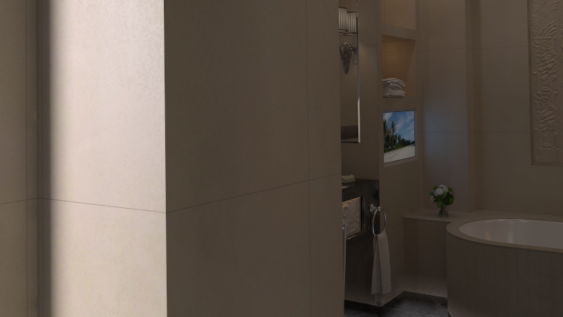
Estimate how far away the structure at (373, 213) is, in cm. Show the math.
Edges: (371, 203), (375, 237)
Real span ~ 22.4 cm
Span in pixels = sqrt((375 - 371)**2 + (237 - 203)**2) = 34 px
Focal length ~ 620 px
Depth = focal length * real span / span in pixels = 620 * 22.4 / 34 = 408.5 cm
